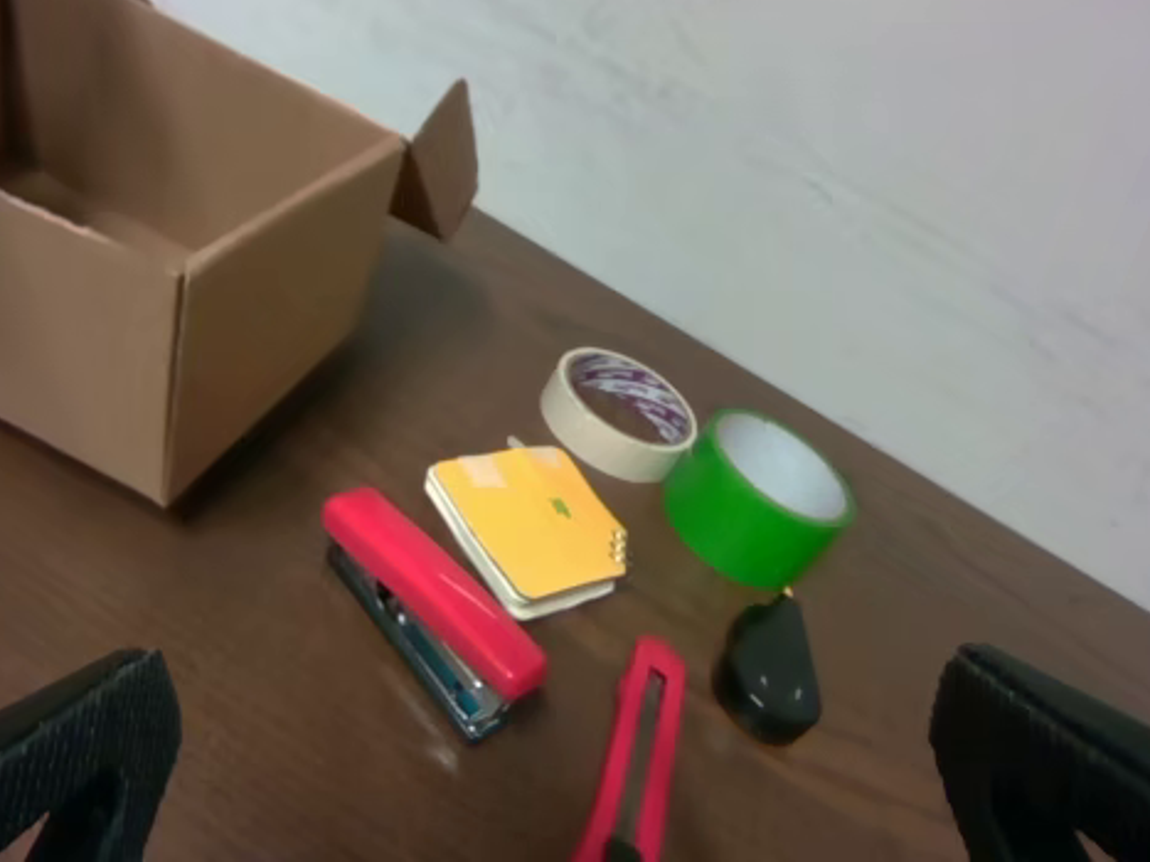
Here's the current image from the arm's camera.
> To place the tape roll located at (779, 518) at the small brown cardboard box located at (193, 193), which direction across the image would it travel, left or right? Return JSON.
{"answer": "left"}
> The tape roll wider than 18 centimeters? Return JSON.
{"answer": false}
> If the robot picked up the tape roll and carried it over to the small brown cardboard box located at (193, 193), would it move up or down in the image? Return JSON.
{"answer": "up"}
